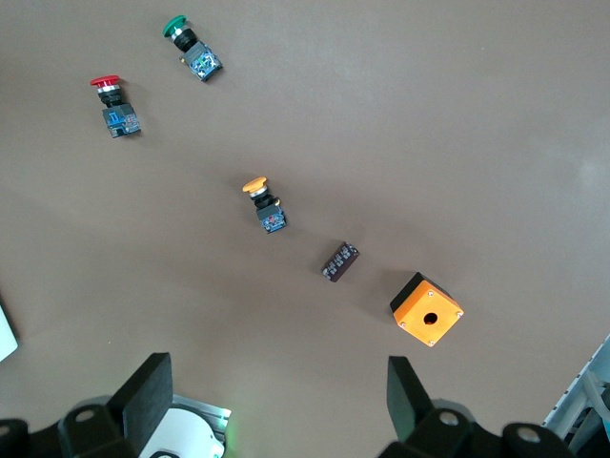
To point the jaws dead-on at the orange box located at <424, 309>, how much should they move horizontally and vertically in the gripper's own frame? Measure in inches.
8 in to the right; 4 in down

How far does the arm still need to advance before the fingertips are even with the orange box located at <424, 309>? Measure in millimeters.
About 386 mm

